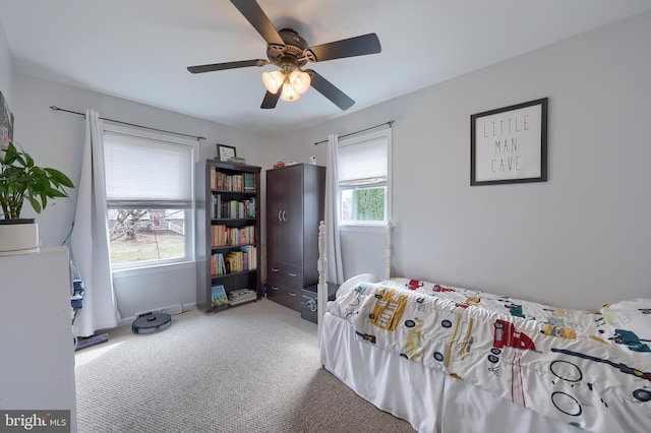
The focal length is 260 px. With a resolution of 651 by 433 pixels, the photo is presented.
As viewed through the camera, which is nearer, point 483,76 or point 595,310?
point 595,310

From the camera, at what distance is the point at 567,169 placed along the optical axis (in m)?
1.87

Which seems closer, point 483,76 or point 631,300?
point 631,300

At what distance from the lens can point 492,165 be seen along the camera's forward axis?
2180 mm

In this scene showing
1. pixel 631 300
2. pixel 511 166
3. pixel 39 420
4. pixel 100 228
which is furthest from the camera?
pixel 100 228

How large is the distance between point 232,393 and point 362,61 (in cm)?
269

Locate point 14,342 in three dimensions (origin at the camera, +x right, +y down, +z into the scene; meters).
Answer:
(-1.14, 0.46, 0.94)

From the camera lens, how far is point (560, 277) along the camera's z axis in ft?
6.25

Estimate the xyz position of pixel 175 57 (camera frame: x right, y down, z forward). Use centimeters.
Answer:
(-121, -128, 207)

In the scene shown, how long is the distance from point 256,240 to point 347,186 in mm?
1489

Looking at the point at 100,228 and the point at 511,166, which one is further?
the point at 100,228

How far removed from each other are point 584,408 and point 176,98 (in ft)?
12.4

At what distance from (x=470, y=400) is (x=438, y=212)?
1582 mm

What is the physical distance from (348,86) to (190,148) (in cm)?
215

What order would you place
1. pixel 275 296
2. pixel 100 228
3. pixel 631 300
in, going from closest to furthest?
1. pixel 631 300
2. pixel 100 228
3. pixel 275 296

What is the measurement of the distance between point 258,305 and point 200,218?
1359mm

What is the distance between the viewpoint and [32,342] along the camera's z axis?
3.20ft

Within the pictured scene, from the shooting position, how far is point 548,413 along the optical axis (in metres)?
1.07

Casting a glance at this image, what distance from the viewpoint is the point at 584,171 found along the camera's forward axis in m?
1.81

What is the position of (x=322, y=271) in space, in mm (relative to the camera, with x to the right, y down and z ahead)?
(-21, 454, 2111)

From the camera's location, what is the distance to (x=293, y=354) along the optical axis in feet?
7.39

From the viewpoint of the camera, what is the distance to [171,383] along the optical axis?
6.13ft

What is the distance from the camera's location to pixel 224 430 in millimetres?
1472
